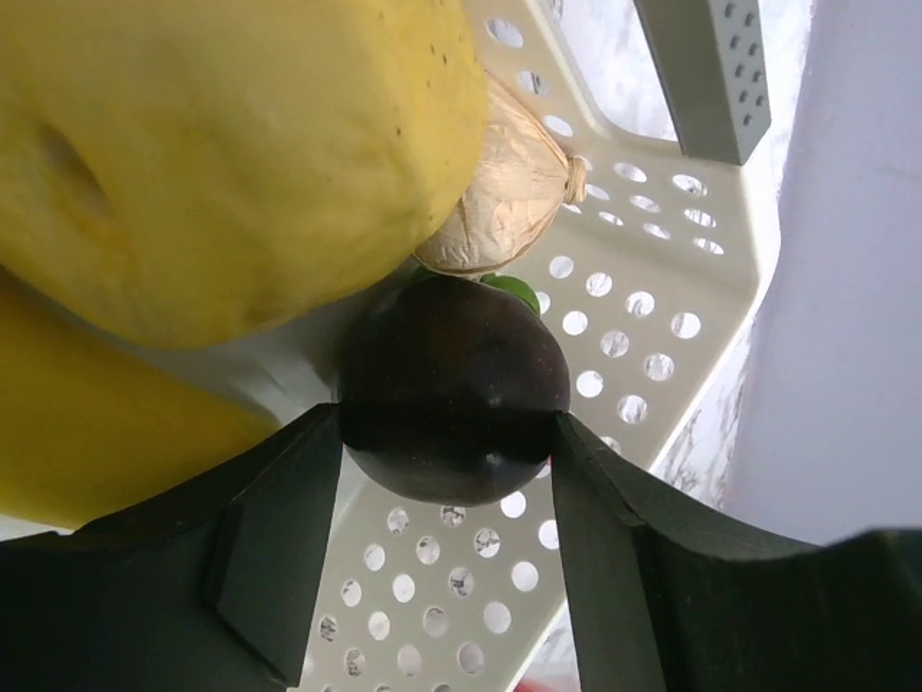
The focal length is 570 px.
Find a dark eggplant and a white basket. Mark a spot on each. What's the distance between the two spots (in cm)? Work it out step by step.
Dark eggplant: at (453, 385), depth ≈ 12.5 cm
White basket: at (440, 599), depth ≈ 17.8 cm
Gap across the image ≈ 7.1 cm
Depth gap = 17.8 - 12.5 = 5.3 cm
Total distance = sqrt(gap across the image^2 + depth gap^2) = sqrt(7.1^2 + 5.3^2) = 8.9 cm
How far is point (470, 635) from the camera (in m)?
0.171
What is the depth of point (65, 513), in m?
0.101
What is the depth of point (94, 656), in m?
0.056
